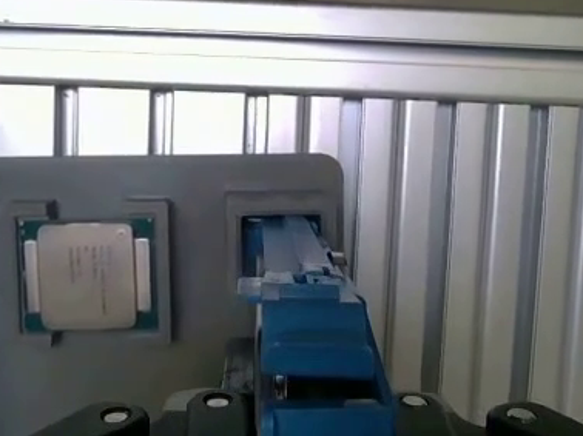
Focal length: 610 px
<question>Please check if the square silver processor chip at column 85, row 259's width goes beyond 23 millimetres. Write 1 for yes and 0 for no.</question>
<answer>1</answer>
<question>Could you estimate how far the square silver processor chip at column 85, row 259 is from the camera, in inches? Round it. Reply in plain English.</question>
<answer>The camera is separated from the square silver processor chip at column 85, row 259 by 9 inches.</answer>
